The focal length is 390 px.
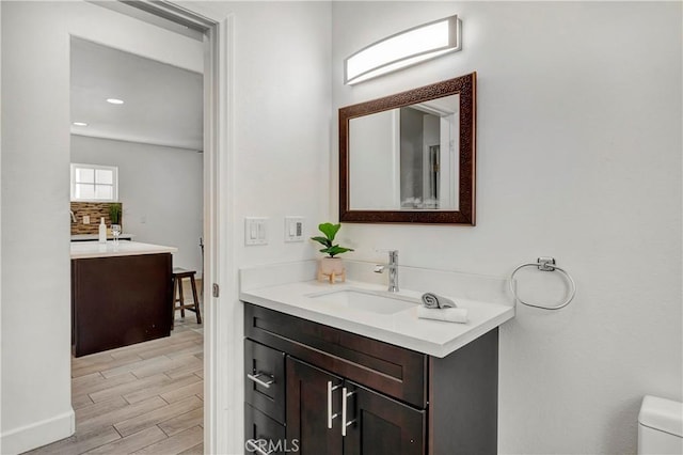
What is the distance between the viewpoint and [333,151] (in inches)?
79.1

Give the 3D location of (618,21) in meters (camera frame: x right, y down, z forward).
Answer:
(0.84, -0.62, 1.17)

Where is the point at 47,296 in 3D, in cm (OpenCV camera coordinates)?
(-153, 36, 201)

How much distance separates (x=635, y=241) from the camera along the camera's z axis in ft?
3.75

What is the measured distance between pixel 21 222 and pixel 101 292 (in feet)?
5.62

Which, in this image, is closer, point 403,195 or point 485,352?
point 485,352

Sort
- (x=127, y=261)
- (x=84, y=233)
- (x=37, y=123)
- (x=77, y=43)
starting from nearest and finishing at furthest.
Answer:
1. (x=37, y=123)
2. (x=77, y=43)
3. (x=127, y=261)
4. (x=84, y=233)

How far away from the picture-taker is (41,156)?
6.44 ft

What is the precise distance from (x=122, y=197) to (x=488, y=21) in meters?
6.63

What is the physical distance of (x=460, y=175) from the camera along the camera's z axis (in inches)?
59.3

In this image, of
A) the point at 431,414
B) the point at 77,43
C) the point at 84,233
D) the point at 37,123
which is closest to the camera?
the point at 431,414

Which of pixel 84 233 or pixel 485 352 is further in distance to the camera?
pixel 84 233

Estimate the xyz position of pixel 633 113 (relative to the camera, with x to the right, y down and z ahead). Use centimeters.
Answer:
(86, -34, 114)

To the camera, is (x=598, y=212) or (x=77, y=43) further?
(x=77, y=43)

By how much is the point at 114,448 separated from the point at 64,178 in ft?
4.65

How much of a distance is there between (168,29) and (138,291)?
2.29 meters

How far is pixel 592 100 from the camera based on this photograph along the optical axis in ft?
3.98

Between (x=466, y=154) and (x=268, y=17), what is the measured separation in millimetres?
1081

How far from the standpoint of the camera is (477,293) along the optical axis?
147 centimetres

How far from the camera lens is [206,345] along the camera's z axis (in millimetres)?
1629

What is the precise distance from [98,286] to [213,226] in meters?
2.45

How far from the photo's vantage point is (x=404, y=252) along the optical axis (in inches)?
67.7

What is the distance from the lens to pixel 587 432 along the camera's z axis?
1233mm
